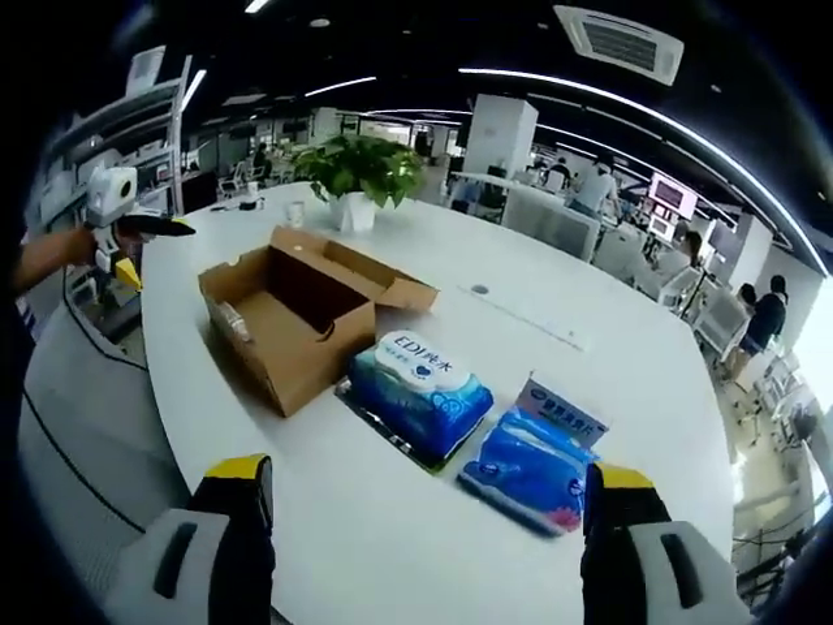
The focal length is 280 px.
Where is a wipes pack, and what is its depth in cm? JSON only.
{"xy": [426, 397], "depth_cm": 25.4}
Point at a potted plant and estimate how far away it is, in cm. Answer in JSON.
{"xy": [354, 172], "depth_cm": 60.5}
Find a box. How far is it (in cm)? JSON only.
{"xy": [305, 292], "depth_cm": 40.2}
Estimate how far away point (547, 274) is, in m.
0.718
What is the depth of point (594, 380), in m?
0.396
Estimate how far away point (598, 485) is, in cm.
7.9
